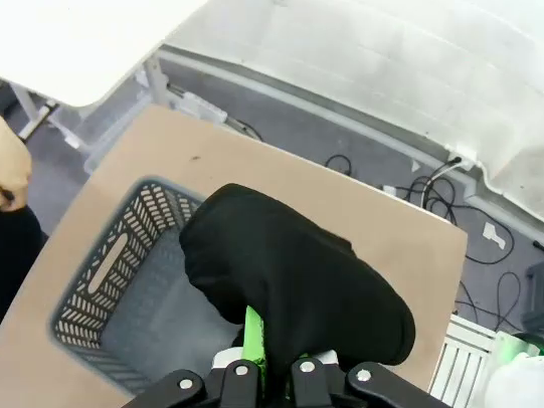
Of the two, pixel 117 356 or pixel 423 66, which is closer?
pixel 117 356

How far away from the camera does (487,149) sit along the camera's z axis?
1464mm

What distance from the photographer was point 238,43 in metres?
1.678

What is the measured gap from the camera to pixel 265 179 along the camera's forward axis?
55.1 cm

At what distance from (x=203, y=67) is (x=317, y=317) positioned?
6.269ft

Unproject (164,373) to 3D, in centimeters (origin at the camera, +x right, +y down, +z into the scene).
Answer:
(-13.5, 21.3, 41.1)

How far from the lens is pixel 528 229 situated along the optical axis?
1505mm

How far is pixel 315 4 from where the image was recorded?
4.361 ft

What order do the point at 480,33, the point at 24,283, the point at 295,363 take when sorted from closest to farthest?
the point at 295,363
the point at 24,283
the point at 480,33

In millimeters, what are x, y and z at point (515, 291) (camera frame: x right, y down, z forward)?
(1115, 389, 1372)

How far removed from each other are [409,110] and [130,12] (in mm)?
1235

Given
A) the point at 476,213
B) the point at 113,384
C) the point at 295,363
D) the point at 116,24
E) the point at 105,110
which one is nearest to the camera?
the point at 295,363

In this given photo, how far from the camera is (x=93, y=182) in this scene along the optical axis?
53.1 cm

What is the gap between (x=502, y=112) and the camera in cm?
128.0

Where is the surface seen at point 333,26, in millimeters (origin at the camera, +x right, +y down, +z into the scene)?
(258, -737, 1382)

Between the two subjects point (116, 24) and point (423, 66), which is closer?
point (116, 24)

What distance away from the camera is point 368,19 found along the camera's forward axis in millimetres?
1280

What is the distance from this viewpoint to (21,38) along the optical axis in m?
0.733

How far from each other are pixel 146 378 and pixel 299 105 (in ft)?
5.113

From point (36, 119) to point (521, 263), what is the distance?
2551 mm

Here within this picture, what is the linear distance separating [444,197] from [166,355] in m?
1.501

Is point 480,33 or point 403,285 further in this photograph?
point 480,33

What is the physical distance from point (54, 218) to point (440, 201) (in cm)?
174.7
